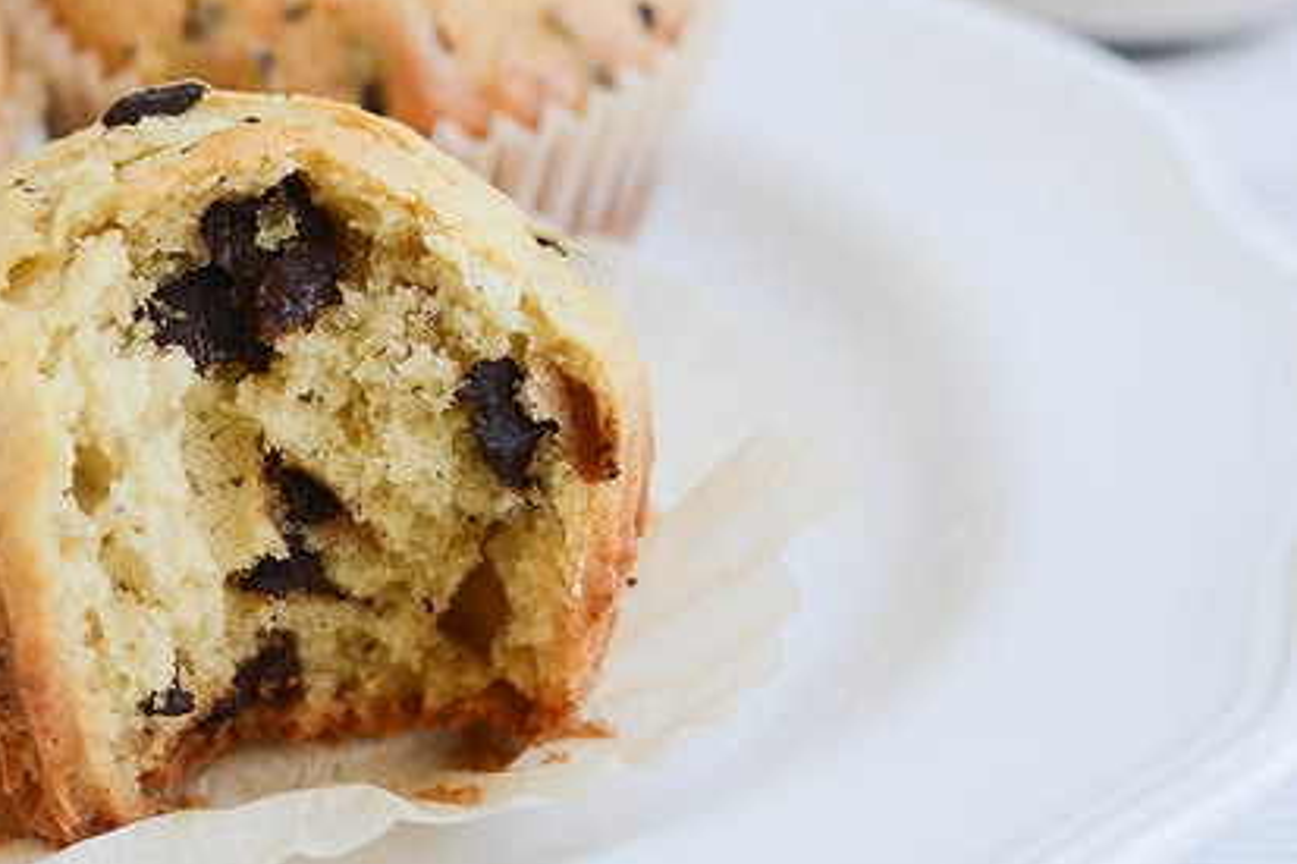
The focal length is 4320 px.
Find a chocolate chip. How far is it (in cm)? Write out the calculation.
Pixel: (277, 259)
Endpoints: (252, 199), (306, 328)
Span in the image = √((306 − 252)² + (328 − 199)²) = 140 px
Physical span ≈ 1.2 cm
Distance = focal length × physical span ÷ span in the image = 4320 × 1.2 ÷ 140 = 37.0 cm
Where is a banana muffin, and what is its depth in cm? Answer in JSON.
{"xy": [227, 460], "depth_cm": 36.5}
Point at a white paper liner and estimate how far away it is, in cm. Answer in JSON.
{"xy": [343, 787], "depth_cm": 36.1}
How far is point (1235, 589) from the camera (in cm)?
37.7
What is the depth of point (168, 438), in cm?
35.9
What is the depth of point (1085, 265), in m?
0.44
